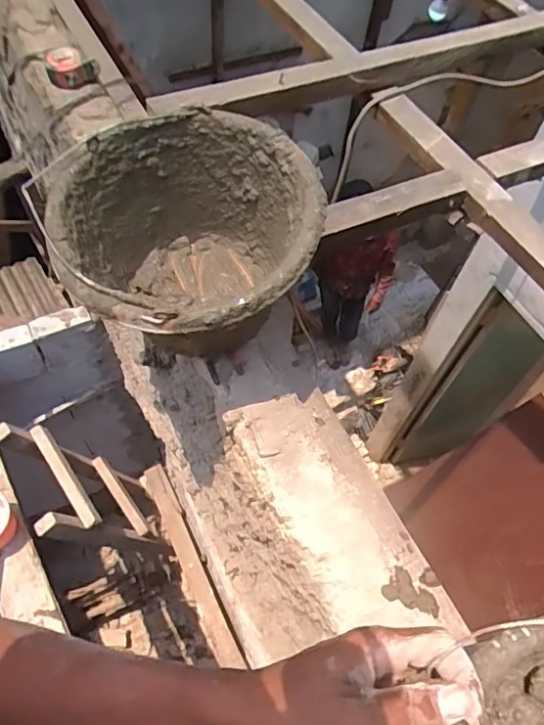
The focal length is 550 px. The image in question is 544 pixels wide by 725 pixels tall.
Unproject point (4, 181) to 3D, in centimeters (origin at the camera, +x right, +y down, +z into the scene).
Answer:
(-72.4, -48.9, 147.5)

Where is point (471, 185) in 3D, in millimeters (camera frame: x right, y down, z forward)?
(340, -303, 936)

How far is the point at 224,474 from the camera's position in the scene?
72.4 cm

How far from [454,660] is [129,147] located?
52.5 centimetres

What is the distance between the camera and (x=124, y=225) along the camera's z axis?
595mm

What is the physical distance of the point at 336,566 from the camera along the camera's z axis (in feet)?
1.690

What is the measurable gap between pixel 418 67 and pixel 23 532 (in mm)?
1398

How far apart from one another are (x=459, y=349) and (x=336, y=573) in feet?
7.482

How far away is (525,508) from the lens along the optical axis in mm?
2219

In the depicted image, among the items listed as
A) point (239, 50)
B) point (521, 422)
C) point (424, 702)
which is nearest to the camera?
point (424, 702)

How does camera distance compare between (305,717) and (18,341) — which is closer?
(305,717)

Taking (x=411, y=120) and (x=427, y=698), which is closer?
(x=427, y=698)

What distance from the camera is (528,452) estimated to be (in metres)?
2.208

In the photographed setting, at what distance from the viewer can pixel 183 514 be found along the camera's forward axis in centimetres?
116.3

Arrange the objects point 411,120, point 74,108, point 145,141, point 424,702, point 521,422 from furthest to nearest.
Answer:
point 521,422 → point 411,120 → point 74,108 → point 145,141 → point 424,702

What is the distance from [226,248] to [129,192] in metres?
0.138

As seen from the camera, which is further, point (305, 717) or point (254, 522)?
point (254, 522)

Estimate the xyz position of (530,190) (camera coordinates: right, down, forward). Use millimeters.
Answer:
(877, -583, 1855)

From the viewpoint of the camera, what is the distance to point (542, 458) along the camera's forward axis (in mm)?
2143

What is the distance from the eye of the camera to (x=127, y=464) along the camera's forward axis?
8.820 feet

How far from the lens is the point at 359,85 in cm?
105.6

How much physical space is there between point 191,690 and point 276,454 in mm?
266

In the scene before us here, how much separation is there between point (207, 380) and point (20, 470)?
110.0 cm
